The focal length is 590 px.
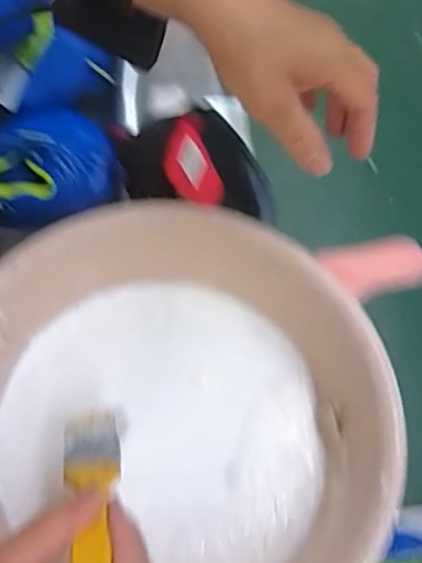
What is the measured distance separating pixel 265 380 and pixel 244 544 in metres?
0.122

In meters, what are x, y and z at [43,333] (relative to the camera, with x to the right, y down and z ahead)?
(-0.140, 0.044, 0.478)

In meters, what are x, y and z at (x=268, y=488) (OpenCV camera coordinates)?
(0.042, 0.154, 0.429)

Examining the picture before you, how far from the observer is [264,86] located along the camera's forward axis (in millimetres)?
349

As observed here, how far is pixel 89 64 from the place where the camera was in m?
0.571

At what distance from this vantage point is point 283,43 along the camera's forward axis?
342 mm

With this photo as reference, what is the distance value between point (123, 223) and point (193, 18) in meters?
0.153

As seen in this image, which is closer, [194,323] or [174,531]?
[174,531]

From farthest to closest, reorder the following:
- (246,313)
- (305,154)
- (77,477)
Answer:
(246,313) > (305,154) > (77,477)

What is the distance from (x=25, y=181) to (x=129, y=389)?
0.663 feet

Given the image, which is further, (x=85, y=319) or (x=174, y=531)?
(x=85, y=319)

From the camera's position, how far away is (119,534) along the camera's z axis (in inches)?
11.89

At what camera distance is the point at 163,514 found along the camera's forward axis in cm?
42.7

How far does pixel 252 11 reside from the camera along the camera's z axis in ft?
1.093

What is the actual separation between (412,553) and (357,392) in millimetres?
114

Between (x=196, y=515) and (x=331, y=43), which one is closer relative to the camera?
(x=331, y=43)

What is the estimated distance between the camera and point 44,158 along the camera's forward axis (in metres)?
0.510

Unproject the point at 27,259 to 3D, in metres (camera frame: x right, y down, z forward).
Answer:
(-0.134, -0.016, 0.419)

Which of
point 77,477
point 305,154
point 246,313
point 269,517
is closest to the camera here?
point 77,477

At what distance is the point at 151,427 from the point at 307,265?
17.5cm

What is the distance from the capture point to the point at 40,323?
18.07 inches

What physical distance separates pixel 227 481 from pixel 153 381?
98mm

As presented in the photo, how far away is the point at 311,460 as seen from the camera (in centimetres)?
43.3
